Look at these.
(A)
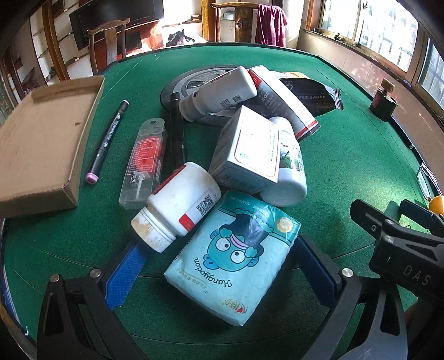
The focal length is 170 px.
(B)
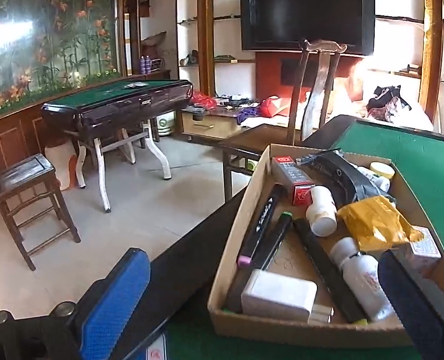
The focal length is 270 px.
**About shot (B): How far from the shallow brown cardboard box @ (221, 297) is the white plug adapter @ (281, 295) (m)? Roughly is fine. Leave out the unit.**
0.05

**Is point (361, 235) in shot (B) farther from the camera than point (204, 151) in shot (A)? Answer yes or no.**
Yes.

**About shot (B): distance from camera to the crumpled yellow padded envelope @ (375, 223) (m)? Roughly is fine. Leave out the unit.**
0.21

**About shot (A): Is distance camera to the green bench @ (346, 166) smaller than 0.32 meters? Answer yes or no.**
Yes.

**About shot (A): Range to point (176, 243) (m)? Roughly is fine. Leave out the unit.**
0.11

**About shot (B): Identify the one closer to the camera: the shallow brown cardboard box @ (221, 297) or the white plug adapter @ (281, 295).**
white plug adapter

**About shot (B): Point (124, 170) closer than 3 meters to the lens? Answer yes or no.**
Yes.

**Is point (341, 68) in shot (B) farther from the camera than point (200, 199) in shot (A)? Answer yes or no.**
Yes.

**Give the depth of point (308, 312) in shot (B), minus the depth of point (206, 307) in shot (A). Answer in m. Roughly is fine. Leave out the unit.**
0.08

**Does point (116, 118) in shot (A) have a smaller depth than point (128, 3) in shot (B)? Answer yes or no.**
Yes.

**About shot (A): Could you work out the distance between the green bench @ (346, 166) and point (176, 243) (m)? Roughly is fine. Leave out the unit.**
0.19

